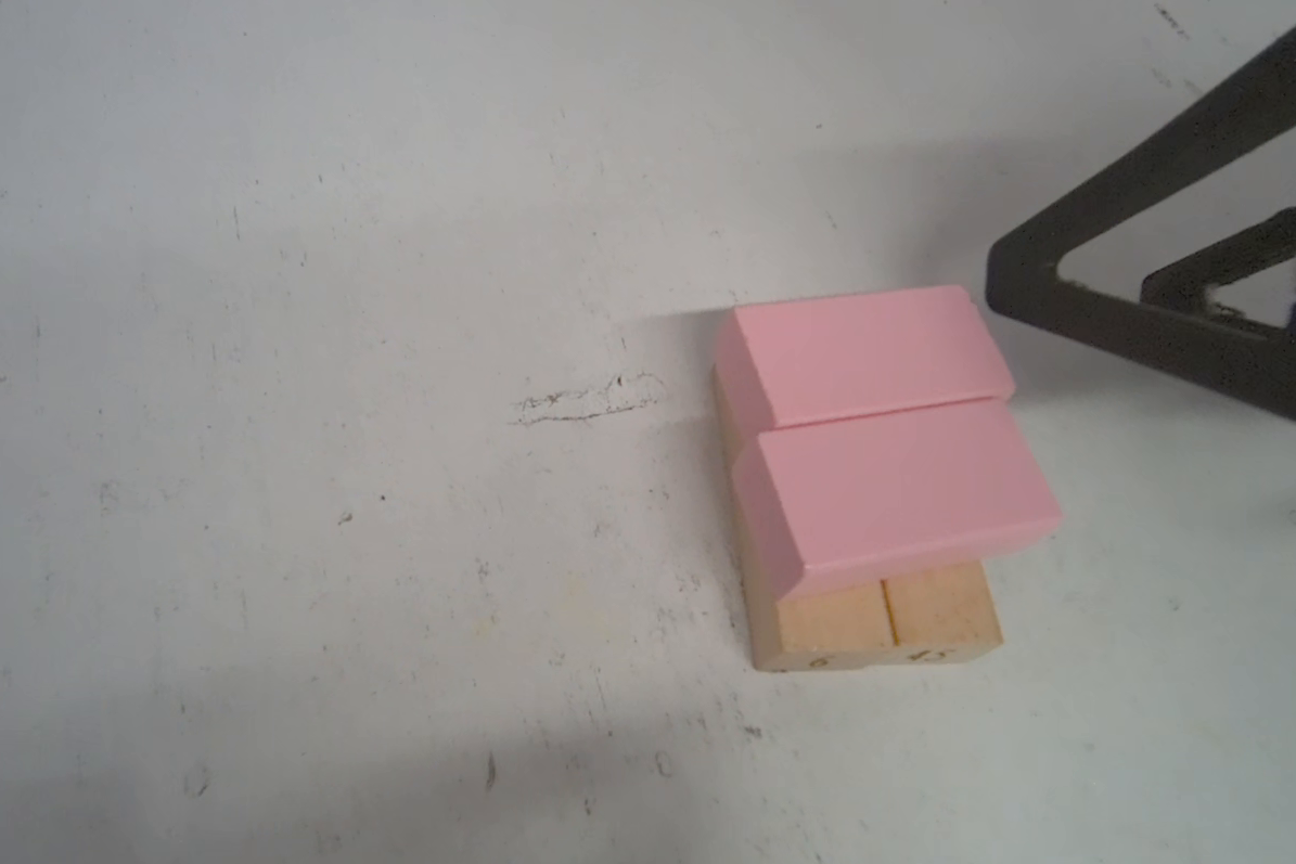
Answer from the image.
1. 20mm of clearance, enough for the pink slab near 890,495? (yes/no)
no
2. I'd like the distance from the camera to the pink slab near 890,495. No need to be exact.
15cm
